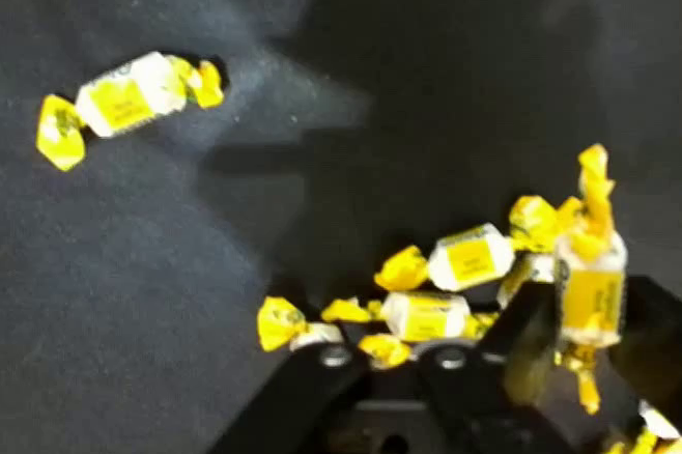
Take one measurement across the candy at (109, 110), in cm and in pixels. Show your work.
True size ≈ 5.1 cm
Endpoints: (36, 142), (214, 65)
Apparent size = √((214 − 36)² + (142 − 65)²) = 194 px
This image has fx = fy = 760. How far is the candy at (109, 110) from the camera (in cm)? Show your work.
Depth = focal length × true size ÷ apparent size = 760 × 5.1 ÷ 194 = 20.0 cm
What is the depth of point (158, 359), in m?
0.24
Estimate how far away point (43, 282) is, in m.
0.23
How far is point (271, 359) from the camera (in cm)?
24.5
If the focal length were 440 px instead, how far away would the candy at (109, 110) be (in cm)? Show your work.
Depth = focal length × true size ÷ apparent size = 440 × 5.1 ÷ 194 = 11.6 cm
